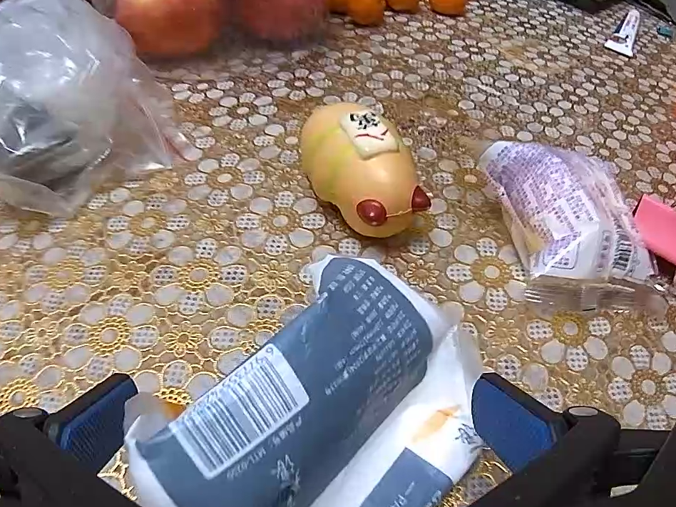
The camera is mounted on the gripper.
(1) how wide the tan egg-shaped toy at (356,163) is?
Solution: Roughly 4.7 cm.
